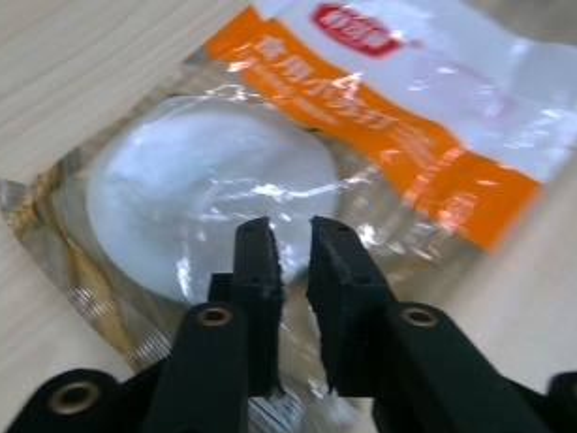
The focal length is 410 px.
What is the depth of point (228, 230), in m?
0.141
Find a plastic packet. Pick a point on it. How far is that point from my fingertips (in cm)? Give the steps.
Where the fingertips would meet: at (290, 253), depth ≈ 11.4 cm
Plastic packet: at (378, 115), depth ≈ 16.9 cm
Ahead = object depth - fingertip depth = 16.9 - 11.4 = 5.5 cm
Right of the fingertips ≈ 4.1 cm
Down from the fingertips ≈ -5.3 cm
Distance = √(ahead² + right² + down²) = √(5.5² + 4.1² + (-5.3)²) = 8.7 cm
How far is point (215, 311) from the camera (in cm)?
7.4
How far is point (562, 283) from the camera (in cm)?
15.8
